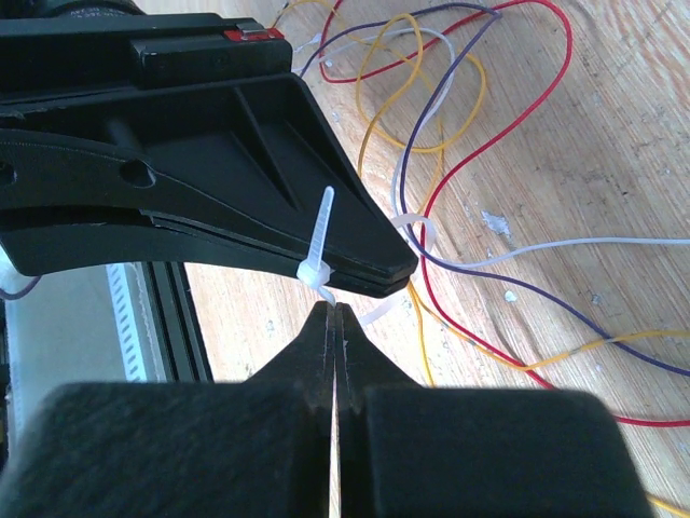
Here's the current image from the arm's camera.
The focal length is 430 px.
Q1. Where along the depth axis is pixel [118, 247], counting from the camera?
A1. 13.3 cm.

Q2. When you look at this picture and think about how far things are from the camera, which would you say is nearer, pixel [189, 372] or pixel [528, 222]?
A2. Pixel [528, 222].

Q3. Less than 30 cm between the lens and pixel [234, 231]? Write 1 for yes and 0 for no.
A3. 1

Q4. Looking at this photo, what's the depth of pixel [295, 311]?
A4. 28.3 cm.

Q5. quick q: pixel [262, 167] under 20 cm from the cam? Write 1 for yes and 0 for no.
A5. 1

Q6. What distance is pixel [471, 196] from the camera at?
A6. 21.2 cm.

